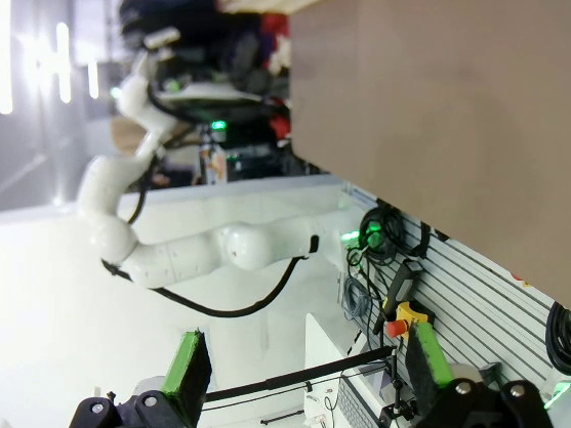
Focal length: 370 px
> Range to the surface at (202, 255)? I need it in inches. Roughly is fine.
About 33in.
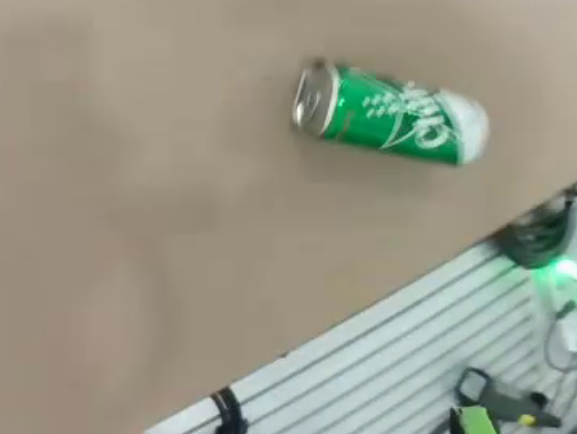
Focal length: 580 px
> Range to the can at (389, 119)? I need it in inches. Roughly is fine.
About 14in.
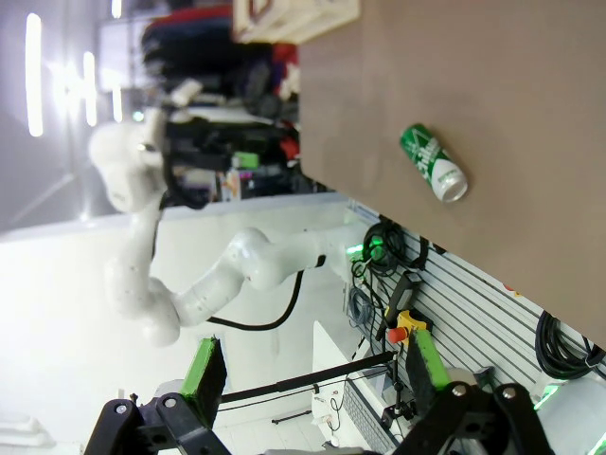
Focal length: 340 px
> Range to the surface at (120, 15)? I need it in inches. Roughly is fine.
About 51in.
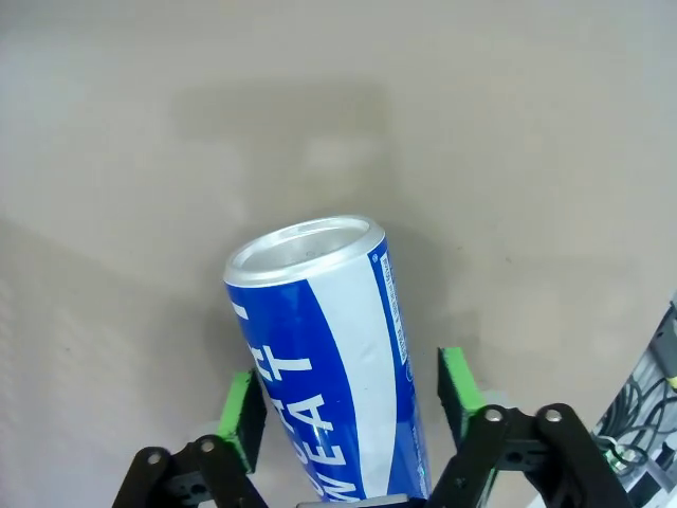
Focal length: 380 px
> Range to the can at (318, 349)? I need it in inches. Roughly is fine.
About 4in.
